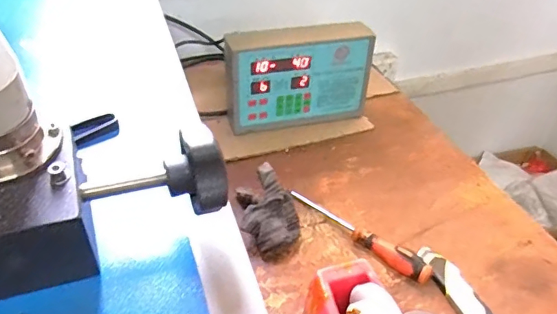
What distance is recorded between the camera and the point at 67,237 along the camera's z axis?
29.7 cm

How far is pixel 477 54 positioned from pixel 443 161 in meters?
0.610

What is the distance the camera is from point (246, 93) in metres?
0.731

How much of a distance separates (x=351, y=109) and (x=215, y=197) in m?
0.525

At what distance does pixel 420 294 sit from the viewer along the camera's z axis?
0.567m

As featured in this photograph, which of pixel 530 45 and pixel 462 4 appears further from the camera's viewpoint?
pixel 530 45

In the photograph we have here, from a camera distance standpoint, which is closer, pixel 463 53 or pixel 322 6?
pixel 322 6

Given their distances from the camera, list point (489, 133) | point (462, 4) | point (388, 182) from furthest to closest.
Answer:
point (489, 133) > point (462, 4) > point (388, 182)

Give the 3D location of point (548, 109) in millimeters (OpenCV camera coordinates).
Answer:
(821, -145, 1476)

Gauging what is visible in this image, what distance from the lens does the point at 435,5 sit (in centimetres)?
109.5

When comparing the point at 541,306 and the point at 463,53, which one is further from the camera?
the point at 463,53

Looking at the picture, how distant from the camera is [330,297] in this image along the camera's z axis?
451 millimetres

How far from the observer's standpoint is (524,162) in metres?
1.559

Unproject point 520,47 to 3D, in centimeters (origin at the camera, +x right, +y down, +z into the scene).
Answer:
(63.9, -28.9, 128.0)

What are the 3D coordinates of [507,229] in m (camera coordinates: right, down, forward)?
(0.305, 0.097, 0.646)

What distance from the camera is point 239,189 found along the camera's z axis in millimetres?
665

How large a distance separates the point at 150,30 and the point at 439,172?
1.519 ft

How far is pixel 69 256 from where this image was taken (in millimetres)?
311

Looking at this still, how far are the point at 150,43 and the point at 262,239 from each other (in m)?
0.262

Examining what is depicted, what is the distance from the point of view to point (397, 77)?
1176 mm

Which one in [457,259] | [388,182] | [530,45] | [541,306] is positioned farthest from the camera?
[530,45]

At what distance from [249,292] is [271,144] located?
1.413 feet

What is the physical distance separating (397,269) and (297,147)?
0.266m
